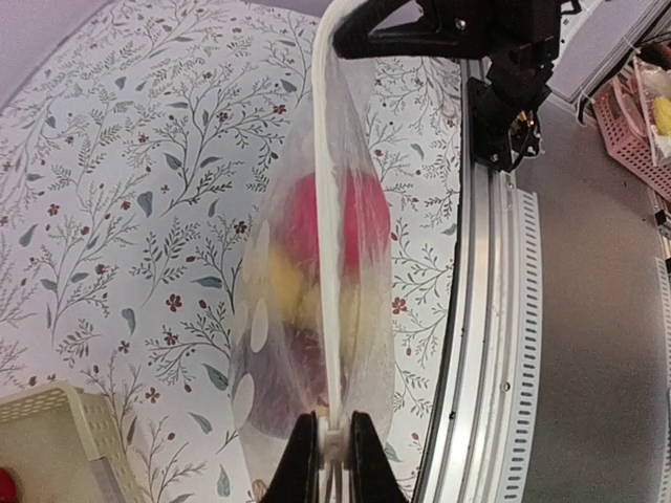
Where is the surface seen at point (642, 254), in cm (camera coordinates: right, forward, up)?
(56.7, 48.3, -1.3)

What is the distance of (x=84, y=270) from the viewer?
316 millimetres

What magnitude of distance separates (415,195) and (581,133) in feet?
1.514

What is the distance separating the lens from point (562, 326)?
0.391m

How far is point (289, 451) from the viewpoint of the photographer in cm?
7.2

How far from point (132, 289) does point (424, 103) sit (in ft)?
1.531

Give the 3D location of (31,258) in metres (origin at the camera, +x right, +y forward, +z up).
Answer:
(-0.340, 0.306, -0.013)

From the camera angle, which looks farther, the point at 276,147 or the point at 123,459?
the point at 276,147

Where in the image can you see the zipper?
[327, 231]

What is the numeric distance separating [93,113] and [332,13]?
42.6 cm

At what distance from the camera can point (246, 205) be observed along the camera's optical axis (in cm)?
38.0

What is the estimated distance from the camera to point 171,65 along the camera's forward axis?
1.479 ft

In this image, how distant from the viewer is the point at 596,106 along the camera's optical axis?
60.8cm

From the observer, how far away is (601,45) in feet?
1.579

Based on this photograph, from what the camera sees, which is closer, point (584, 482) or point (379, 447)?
point (379, 447)

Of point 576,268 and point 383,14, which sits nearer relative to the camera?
point 383,14

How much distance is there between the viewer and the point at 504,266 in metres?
0.409

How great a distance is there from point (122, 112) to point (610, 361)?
762mm
